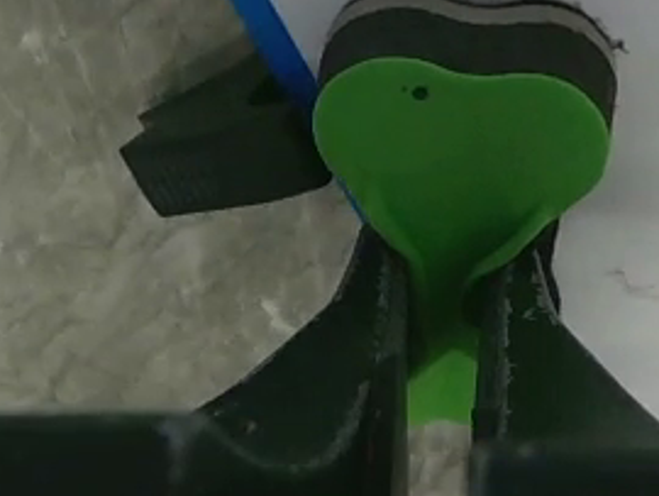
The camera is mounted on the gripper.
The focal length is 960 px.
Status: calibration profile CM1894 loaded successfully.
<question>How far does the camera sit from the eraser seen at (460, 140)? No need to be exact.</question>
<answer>118mm.</answer>
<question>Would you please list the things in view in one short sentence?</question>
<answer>There are dark gripper jaws, a rounded green item with dark and grey layers, a black ridged piece, a white surface with an edge strip, and a mottled surface.</answer>
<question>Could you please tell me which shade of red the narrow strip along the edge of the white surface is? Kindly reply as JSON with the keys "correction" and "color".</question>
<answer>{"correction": "The strip is not red.", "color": "blue"}</answer>
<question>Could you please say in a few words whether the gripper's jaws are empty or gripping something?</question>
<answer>Gripping something.</answer>
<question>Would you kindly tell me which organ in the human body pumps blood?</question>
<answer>The heart pumps blood around the human body.</answer>
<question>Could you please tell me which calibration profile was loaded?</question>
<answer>The calibration profile loaded was CM1894.</answer>
